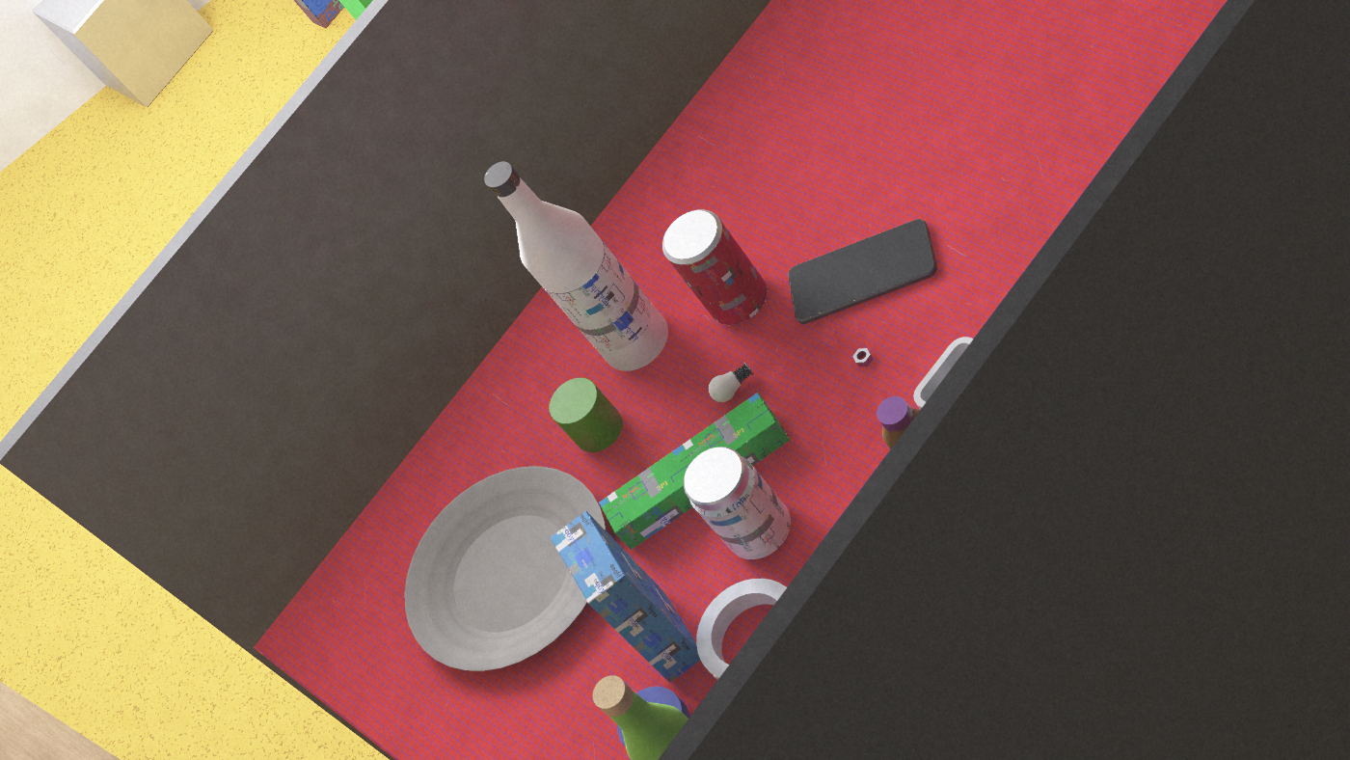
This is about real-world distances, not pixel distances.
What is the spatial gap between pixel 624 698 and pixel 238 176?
0.822 meters

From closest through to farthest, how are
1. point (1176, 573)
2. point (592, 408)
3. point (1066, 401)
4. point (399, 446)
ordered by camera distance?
1. point (1066, 401)
2. point (1176, 573)
3. point (592, 408)
4. point (399, 446)

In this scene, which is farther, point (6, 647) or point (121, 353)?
point (6, 647)

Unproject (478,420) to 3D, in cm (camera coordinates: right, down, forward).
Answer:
(-21.0, 4.3, 248.1)

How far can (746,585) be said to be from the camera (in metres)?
2.185

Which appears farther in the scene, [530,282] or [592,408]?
[530,282]

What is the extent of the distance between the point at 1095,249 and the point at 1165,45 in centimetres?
71.1

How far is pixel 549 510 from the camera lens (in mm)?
2363

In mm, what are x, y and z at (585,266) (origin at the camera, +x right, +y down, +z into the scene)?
(-88, -112, 2295)

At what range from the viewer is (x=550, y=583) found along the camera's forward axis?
7.600 feet

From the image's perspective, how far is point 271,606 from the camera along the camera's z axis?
2.707 meters

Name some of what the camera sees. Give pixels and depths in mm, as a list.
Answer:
- can (715, 267): 2315 mm
- jar (737, 502): 2150 mm

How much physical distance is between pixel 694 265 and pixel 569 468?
0.839 ft

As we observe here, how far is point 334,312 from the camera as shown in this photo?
260.5 centimetres

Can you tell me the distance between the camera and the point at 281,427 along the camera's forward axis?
2615 mm

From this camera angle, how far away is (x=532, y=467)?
2.387 meters

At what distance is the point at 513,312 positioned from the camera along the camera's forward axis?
9.189 ft

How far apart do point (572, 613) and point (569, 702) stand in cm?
8.8
